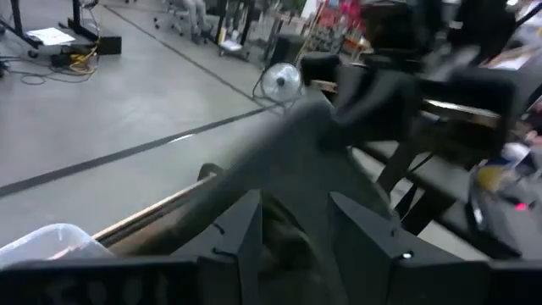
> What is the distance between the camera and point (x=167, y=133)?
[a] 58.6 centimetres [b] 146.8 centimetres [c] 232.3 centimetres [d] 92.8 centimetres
c
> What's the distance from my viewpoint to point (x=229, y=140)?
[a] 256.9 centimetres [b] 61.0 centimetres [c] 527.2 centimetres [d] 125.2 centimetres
a
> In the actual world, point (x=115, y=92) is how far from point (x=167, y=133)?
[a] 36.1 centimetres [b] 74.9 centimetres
b
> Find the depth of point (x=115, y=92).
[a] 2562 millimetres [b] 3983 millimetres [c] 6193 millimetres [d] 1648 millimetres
a
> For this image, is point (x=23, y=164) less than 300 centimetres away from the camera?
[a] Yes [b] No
a
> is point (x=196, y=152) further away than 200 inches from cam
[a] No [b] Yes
a
